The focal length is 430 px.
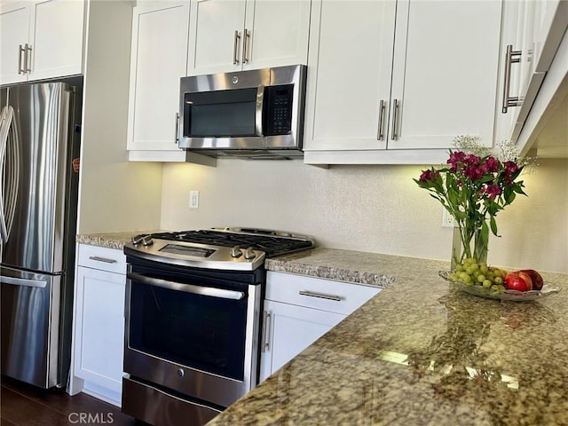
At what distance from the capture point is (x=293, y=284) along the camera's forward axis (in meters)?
1.82

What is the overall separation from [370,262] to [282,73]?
101 centimetres

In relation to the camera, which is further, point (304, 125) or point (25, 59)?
point (25, 59)

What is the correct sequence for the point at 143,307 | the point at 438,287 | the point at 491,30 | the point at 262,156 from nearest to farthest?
the point at 438,287, the point at 491,30, the point at 143,307, the point at 262,156

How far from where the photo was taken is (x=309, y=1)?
82.0 inches

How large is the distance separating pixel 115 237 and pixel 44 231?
0.39 meters

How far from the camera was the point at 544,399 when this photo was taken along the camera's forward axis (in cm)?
62

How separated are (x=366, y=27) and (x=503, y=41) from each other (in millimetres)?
585

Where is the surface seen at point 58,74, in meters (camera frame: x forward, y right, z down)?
(2.49, -1.31, -0.81)

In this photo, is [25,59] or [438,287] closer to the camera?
[438,287]

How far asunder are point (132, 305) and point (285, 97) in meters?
1.28

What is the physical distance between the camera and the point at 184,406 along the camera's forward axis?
1.95 metres

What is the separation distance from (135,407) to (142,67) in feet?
6.26

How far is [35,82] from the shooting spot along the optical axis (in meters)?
2.66

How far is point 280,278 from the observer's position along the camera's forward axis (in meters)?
1.85

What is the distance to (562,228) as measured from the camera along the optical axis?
1.92m

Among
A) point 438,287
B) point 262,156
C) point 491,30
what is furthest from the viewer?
point 262,156

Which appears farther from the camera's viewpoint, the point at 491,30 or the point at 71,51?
the point at 71,51

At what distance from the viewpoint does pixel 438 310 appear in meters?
1.12

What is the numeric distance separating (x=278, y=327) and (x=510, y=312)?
38.8 inches

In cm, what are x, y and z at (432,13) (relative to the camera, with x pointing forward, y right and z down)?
(184, 64, -85)

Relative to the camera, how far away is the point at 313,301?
1774 millimetres

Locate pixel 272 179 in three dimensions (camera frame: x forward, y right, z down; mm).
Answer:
(2549, -66, -198)
